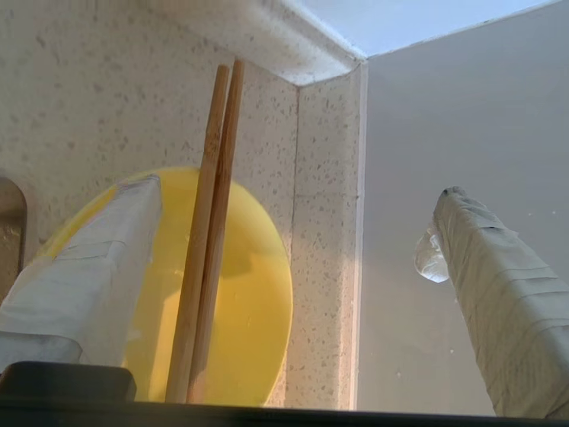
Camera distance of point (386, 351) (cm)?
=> 25.7 centimeters.
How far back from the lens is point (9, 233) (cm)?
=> 15.6 centimeters.
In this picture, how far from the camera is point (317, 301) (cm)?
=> 27.1 centimeters.
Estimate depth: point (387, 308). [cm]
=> 26.1 centimeters.
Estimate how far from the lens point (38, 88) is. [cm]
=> 16.2 centimeters.
